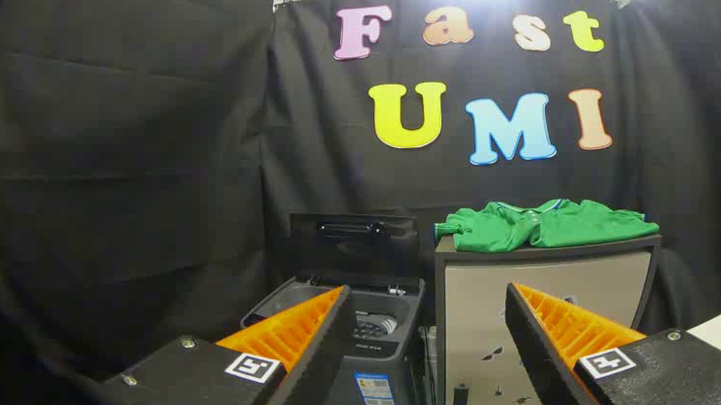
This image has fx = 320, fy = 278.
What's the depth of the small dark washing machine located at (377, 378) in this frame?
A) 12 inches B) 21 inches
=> B
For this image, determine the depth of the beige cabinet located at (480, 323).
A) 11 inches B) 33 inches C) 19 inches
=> C
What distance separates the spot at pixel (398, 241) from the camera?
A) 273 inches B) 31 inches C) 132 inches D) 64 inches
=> B
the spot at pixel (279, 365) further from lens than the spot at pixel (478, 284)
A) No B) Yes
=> A
